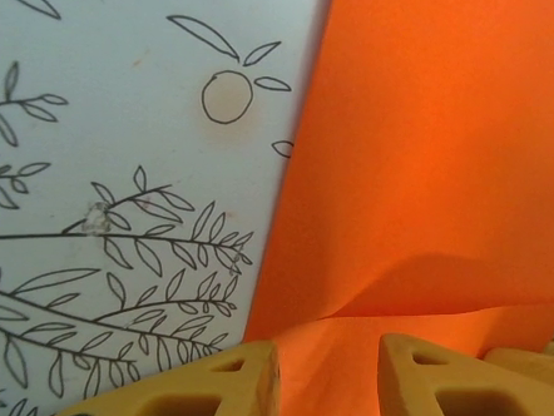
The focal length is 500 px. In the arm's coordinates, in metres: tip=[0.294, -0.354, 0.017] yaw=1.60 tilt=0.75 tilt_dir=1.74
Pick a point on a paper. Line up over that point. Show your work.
Paper: at (448, 127)
Where the gripper would land: (306, 345)
Error right in the picture ≈ 0.041 m
Error up in the picture ≈ 0.037 m
Picture right, in the arm's axes = (cos(yaw), sin(yaw)) = (cos(1.60), sin(1.60)) = (-0.029, 1.000)
Picture up, in the arm's axes = (-sin(yaw), cos(yaw)) = (-1.000, -0.029)
Move = error right · picture right + error up · picture up = 0.041 · (-0.029, 1.000) + 0.037 · (-1.000, -0.029) = (-0.038, 0.040) m
Target = tip + move = (0.294, -0.354) + (-0.038, 0.040) = (0.256, -0.314) m
Length of the move = √((-0.038)² + 0.040²) = 0.055 m
Lined up already (within 0.02 m)? 0.055 ≥ 0.02, so no
